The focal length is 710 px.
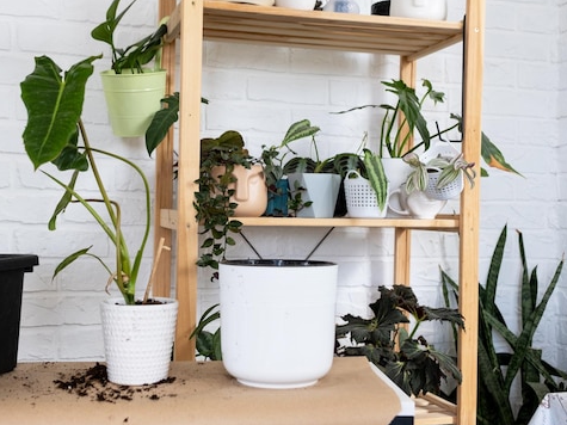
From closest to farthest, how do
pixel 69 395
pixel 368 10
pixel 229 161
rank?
pixel 69 395 < pixel 229 161 < pixel 368 10

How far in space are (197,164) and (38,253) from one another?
0.56m

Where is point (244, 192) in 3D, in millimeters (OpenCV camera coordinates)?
(-88, -44, 1580)

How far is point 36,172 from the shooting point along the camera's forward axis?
173 cm

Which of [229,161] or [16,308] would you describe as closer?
[16,308]

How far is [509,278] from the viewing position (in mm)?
2145

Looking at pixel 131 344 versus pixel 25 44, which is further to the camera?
pixel 25 44

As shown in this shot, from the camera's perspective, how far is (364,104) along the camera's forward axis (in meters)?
2.01

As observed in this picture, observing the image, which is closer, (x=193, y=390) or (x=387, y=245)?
(x=193, y=390)

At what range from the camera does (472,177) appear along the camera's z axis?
164 cm

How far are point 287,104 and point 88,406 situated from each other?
1114 millimetres

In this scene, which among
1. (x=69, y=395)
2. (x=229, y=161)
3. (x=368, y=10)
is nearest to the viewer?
(x=69, y=395)

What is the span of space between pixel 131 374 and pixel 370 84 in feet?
3.84

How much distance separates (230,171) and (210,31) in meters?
0.43

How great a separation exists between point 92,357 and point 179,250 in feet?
1.71

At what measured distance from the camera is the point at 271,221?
158 centimetres

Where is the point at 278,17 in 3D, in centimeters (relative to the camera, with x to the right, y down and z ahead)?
(-1, -44, 159)

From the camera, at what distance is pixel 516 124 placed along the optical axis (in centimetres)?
214

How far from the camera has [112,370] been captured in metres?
1.18

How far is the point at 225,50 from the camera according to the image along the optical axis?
1897 mm

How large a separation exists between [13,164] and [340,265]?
0.90 meters

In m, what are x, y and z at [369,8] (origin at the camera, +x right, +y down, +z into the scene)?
(0.24, -0.58, 2.01)

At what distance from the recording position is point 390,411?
3.46ft
